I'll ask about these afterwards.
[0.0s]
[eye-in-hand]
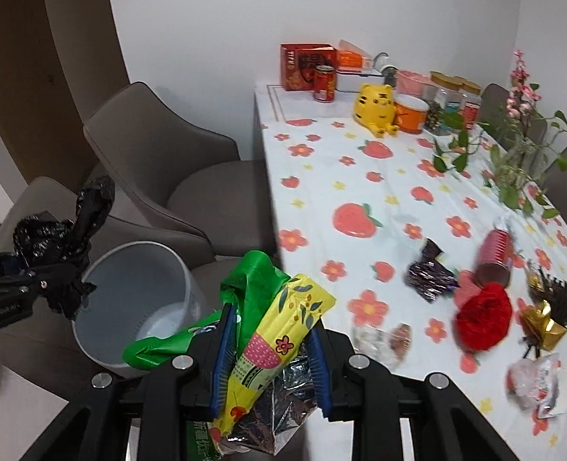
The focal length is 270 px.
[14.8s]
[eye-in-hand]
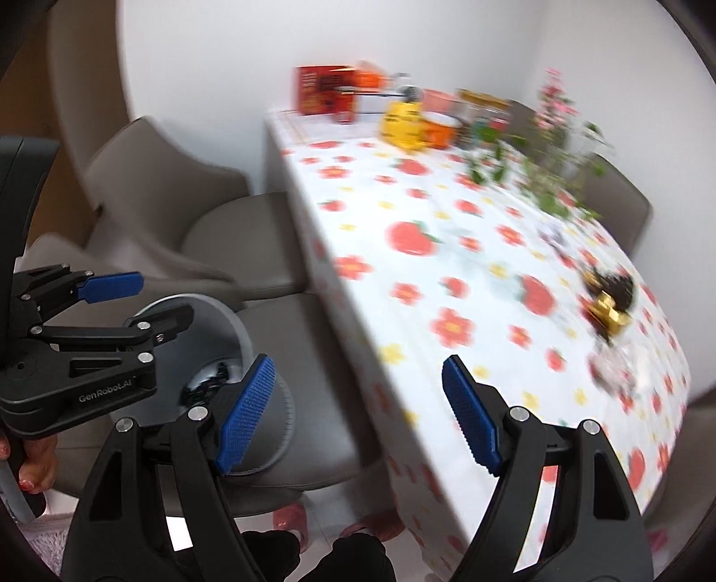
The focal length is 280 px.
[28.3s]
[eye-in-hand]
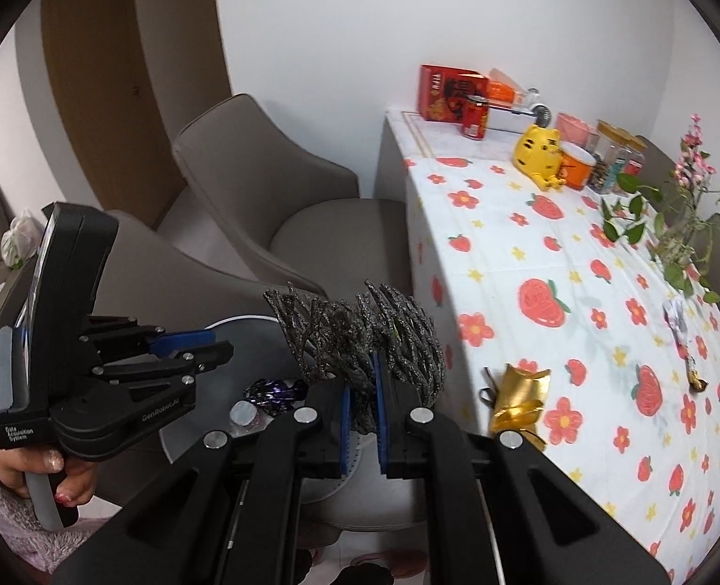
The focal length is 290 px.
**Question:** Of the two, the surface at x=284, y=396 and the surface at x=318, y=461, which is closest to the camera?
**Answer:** The surface at x=318, y=461.

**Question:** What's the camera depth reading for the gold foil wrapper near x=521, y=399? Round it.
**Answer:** 9 inches.

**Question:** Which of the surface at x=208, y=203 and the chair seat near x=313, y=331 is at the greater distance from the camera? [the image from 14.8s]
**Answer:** The surface at x=208, y=203.

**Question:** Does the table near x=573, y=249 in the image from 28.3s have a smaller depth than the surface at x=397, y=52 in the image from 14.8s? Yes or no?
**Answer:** Yes.

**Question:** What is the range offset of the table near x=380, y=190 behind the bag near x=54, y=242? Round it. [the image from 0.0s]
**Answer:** 13 inches.

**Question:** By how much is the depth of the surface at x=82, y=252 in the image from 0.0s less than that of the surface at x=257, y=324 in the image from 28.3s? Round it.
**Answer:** 7 inches.

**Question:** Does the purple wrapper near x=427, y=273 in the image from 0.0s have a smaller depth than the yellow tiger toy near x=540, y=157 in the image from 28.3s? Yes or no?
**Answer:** Yes.

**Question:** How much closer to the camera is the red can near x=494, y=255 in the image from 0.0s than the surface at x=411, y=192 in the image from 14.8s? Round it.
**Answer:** 7 inches.

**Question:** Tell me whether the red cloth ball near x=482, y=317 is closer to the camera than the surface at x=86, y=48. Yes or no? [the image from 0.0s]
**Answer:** Yes.

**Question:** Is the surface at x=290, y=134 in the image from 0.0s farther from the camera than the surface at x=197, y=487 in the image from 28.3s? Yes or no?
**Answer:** Yes.

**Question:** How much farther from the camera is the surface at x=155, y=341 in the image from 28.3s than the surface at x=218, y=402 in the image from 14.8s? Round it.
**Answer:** 3 inches.

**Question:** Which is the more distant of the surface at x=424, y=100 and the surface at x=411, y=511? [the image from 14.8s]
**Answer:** The surface at x=424, y=100.

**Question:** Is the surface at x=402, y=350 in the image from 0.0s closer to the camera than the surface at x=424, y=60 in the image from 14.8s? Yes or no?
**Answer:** Yes.

